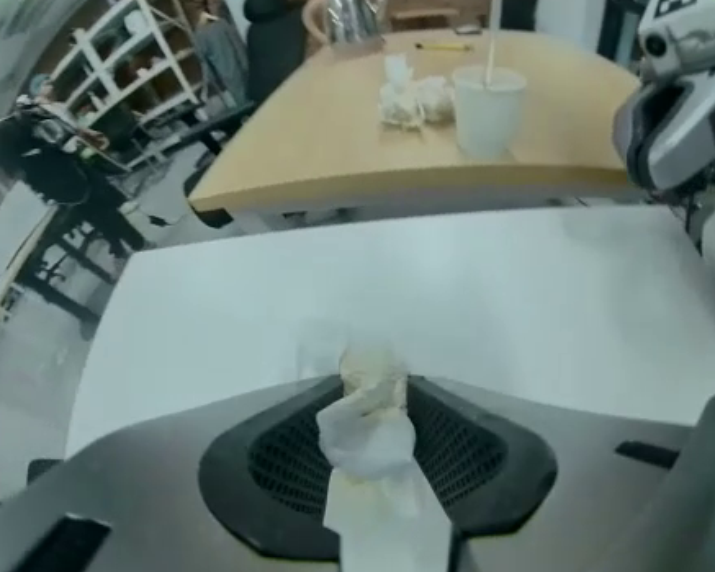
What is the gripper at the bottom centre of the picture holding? Crumpled white tissue
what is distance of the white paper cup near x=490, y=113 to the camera 17.4 centimeters.
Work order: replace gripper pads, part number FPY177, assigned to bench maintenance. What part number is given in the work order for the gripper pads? The part number is FPY177.
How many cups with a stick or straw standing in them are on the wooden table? There is one.
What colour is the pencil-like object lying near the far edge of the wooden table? It is yellow.
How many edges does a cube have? Twelve edges
